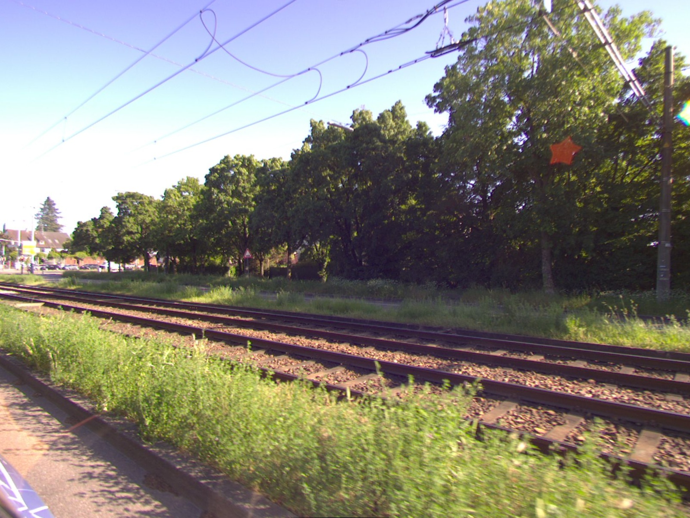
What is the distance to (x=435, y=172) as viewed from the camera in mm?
22621

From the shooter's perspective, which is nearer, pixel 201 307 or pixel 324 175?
pixel 201 307

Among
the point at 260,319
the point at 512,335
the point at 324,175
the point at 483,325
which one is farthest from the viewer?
the point at 324,175

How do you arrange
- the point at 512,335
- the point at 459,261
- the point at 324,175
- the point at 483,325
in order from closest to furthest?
the point at 512,335, the point at 483,325, the point at 459,261, the point at 324,175

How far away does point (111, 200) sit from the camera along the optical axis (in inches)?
2351

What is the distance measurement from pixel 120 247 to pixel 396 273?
4852 cm

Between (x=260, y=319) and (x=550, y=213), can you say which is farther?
(x=550, y=213)

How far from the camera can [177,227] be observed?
50236mm

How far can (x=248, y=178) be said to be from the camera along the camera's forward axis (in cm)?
4263

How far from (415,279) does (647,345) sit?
21268mm

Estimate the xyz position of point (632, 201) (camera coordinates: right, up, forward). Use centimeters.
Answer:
(1428, 279, 2137)

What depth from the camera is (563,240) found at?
2248cm

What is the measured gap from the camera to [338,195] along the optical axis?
34.6m

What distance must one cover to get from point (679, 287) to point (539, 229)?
647 centimetres

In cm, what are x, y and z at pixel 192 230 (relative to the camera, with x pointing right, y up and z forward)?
(-1763, 315, 4948)

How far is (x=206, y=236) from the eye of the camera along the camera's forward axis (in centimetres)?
4133

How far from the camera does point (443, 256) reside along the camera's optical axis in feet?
86.6

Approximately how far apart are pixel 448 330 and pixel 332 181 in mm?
25231

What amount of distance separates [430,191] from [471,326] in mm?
16401

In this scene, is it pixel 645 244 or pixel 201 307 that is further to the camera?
pixel 645 244

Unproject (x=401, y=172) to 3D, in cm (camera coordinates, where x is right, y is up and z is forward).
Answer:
(385, 573, 2918)

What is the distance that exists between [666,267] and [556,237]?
4.50 meters

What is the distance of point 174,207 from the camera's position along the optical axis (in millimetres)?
47454
